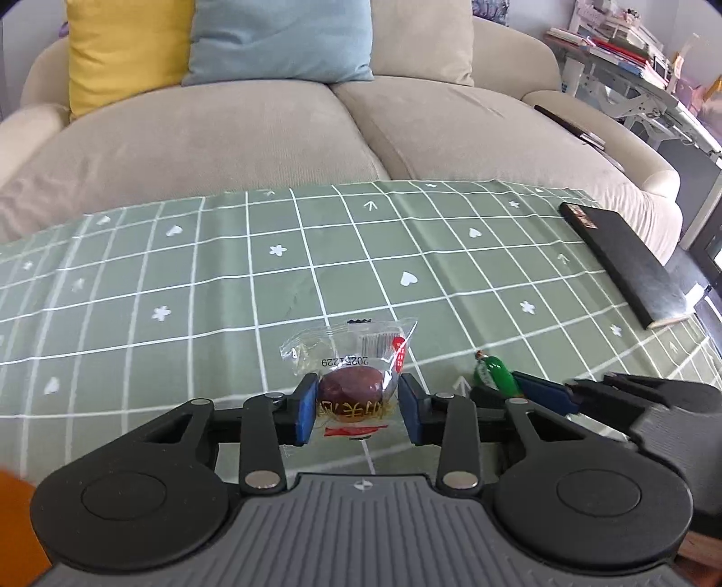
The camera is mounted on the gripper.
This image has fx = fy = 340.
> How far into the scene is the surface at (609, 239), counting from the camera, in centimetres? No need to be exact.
It's about 35 centimetres away.
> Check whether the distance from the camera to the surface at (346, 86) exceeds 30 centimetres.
yes
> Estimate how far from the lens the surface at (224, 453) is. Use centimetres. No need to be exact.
It's roughly 16 centimetres from the lens.
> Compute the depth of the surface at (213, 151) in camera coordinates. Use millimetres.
Looks like 371 millimetres.
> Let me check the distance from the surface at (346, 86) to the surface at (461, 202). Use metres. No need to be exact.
Around 0.46 metres.
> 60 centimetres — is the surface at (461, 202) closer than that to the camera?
yes
